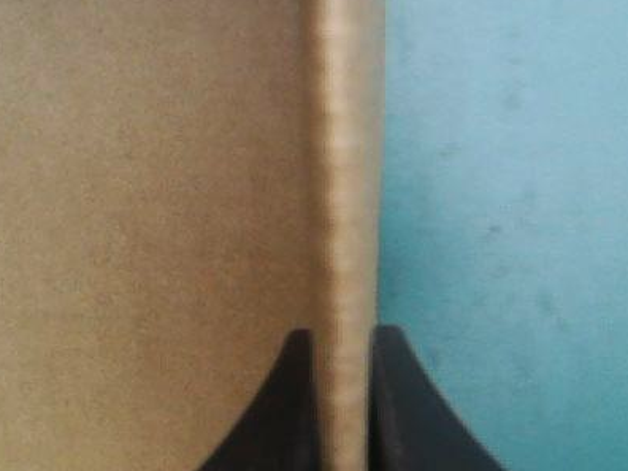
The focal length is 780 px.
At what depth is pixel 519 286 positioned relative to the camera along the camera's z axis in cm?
24.4

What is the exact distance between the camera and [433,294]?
0.245 metres

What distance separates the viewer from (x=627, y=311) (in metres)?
0.243

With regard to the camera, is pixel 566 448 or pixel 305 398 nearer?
pixel 305 398

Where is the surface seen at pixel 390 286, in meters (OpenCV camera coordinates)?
(0.024, 0.016, 0.244)

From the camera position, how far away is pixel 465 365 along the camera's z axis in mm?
247

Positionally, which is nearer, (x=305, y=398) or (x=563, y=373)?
(x=305, y=398)

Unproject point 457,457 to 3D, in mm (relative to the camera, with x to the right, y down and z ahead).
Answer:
(15, 23, 85)

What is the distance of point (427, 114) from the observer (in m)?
0.239

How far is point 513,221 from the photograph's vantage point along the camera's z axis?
24.1 centimetres

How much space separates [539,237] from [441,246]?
30 mm

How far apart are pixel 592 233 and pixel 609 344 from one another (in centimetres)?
3.5

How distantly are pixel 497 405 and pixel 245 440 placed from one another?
0.173m

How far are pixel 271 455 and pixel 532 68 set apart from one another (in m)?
0.183

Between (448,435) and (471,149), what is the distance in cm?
16.1

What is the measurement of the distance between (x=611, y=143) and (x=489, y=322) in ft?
0.219

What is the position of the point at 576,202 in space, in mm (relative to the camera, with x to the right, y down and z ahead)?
(81, -10, 240)

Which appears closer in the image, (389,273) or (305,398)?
(305,398)

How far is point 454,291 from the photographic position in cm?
24.4

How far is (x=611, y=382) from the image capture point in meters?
0.246

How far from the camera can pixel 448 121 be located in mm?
239
